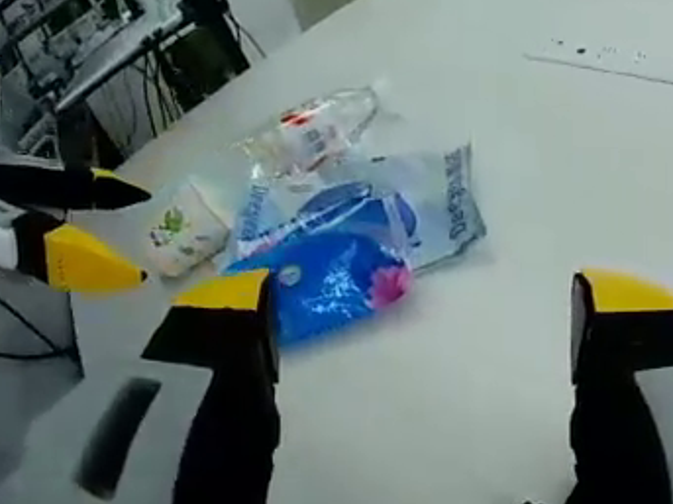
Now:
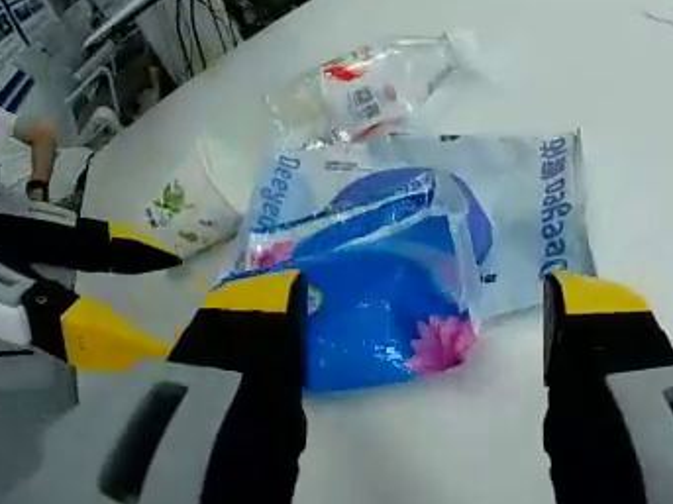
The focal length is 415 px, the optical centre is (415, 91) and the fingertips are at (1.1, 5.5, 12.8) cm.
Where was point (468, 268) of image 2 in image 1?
[399, 233]
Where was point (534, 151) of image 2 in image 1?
[440, 161]
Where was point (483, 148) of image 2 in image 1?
[403, 163]
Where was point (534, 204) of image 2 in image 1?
[441, 193]
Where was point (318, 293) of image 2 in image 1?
[297, 268]
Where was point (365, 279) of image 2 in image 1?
[330, 253]
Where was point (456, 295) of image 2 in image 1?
[393, 251]
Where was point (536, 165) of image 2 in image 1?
[442, 170]
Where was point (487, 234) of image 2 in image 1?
[412, 217]
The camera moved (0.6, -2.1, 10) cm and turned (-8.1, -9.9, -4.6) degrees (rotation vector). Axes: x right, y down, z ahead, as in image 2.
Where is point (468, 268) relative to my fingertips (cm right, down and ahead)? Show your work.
Same point in image 1: (399, 233)
Lens distortion: small
Corrected for the turn = (399, 233) rotated by (8.1, 9.9, 4.6) degrees = (462, 172)
Parallax in y = 172 - 268 = -96 px
Pixels from centre = 172 - 91 = 81 px
Depth = (focal length * move down - pixels from centre * move ahead) / parallax = (415 * (-2.1) - 81 * 10) / (-96) = (-871.5 - 810) / (-96) = -1681.5 / (-96) = 17.5 cm
Right of the camera: about 2.4 cm
Down from the camera: about 8.0 cm
Offset = (right, down, depth) - fingertips = (2.4, 8.0, 17.5) - (1.1, 5.5, 12.8) = (1.3, 2.5, 4.7) cm
Is that point where the fingertips would close? no
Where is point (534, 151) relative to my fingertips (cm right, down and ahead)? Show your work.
Same point in image 1: (440, 161)
Lens distortion: small
Corrected for the turn = (440, 161) rotated by (8.1, 9.9, 4.6) degrees = (509, 107)
Parallax in y = 107 - 151 = -44 px
Pixels from centre = 107 - 91 = 16 px
Depth = (focal length * move down - pixels from centre * move ahead) / parallax = (415 * (-2.1) - 16 * 10) / (-44) = (-871.5 - 160) / (-44) = -1031.5 / (-44) = 23.4 cm
Right of the camera: about 6.9 cm
Down from the camera: about 3.5 cm
Offset = (right, down, depth) - fingertips = (6.9, 3.5, 23.4) - (1.1, 5.5, 12.8) = (5.8, -2.0, 10.6) cm
Is that point where the fingertips would close? no
